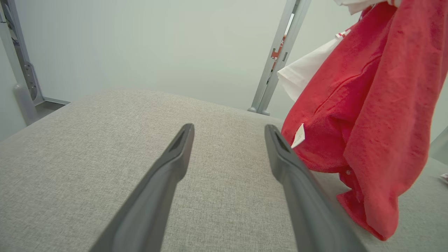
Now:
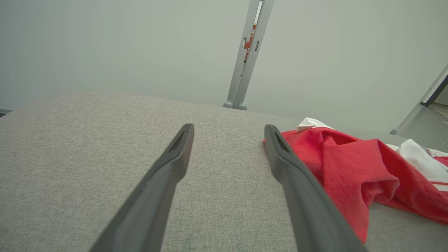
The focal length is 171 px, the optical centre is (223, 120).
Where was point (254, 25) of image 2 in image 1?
[284, 36]
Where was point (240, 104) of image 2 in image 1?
[264, 111]
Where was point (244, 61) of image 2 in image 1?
[271, 70]
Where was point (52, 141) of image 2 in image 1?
[114, 126]
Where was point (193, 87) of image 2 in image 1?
[220, 91]
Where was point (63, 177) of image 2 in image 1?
[126, 155]
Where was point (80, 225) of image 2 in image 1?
hidden
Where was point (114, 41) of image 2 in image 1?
[156, 45]
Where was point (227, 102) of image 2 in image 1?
[251, 108]
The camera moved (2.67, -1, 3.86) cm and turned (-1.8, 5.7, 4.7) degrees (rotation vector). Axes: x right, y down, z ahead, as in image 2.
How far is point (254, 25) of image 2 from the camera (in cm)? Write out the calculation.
In image 1: (284, 36)
Lens distortion: small
With the camera's turn undone = (284, 36) rotated by (1.8, -5.7, -4.7) degrees = (259, 28)
Shift in x = 259 - 254 = 5 px, too small to triangulate
Depth by eye ≈ 59.9 cm
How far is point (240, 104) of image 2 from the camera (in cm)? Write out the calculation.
In image 1: (264, 111)
Lens distortion: small
With the camera's turn undone = (264, 111) rotated by (1.8, -5.7, -4.7) degrees = (245, 103)
Shift in x = 245 - 240 = 5 px, too small to triangulate
Depth by eye ≈ 76.4 cm
